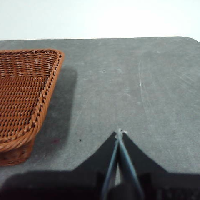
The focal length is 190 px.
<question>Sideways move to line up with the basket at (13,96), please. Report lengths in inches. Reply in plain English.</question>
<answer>Laterally, the basket at (13,96) lies away from the gripper tips by 8.0 inches left.</answer>
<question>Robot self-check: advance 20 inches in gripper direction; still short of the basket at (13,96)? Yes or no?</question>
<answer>No.</answer>
